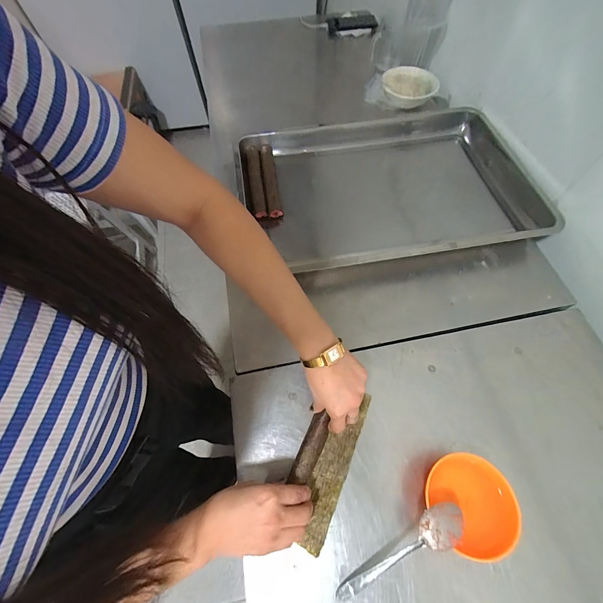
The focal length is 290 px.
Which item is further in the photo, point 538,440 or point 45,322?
point 538,440

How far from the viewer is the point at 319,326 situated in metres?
0.341

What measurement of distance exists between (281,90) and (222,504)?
136.9 centimetres

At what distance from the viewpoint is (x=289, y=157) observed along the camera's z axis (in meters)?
0.701

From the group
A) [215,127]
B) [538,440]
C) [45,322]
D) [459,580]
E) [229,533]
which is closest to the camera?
[45,322]

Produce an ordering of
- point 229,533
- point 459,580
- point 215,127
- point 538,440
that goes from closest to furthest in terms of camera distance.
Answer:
point 229,533 → point 459,580 → point 538,440 → point 215,127

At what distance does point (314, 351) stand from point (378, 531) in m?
0.248

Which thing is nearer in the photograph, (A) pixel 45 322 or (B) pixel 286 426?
(A) pixel 45 322

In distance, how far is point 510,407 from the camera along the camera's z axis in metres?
0.426

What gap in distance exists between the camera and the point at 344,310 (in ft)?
1.653

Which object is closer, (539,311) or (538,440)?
(538,440)

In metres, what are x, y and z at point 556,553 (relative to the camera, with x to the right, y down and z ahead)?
(0.319, 0.314, 0.362)

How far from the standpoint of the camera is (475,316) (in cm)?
49.6

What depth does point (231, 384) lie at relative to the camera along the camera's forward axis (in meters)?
0.459

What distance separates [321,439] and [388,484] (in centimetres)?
10.9

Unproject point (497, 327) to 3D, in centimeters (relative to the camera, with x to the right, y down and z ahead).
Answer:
(32.5, 4.2, 48.2)

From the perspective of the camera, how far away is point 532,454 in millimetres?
398

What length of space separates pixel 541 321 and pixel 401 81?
65.4cm

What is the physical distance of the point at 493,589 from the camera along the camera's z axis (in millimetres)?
344

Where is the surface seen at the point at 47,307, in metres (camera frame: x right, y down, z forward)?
(-0.130, 0.003, 0.148)

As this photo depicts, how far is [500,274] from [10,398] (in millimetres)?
652

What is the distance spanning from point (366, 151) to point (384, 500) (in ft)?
2.262

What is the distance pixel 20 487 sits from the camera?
0.142 metres
